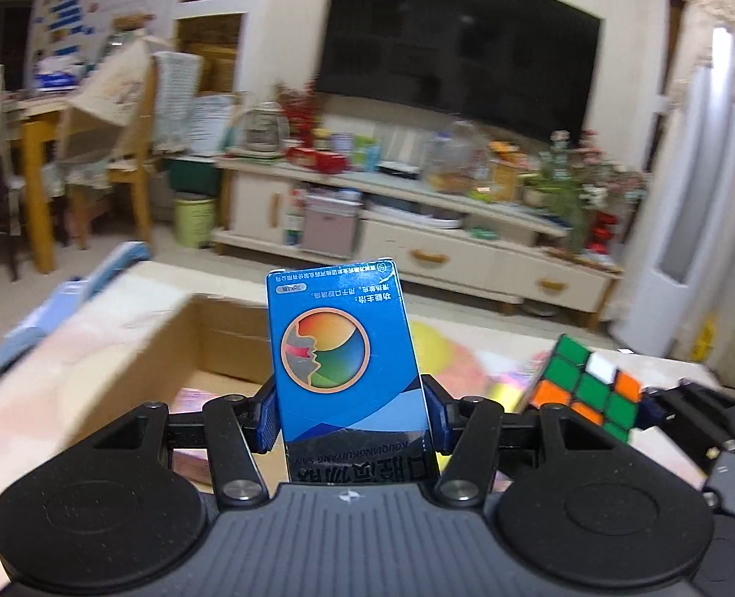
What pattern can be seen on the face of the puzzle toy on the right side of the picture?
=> It has a grid of coloured squares in green, orange and white.
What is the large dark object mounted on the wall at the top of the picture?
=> It is a flat-screen television.
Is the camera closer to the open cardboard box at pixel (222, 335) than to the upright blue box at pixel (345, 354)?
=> no
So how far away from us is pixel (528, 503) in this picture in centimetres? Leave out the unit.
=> 5.5
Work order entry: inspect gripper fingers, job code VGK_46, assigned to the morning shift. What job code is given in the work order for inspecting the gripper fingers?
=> VGK_46
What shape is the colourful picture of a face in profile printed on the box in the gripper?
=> A circle
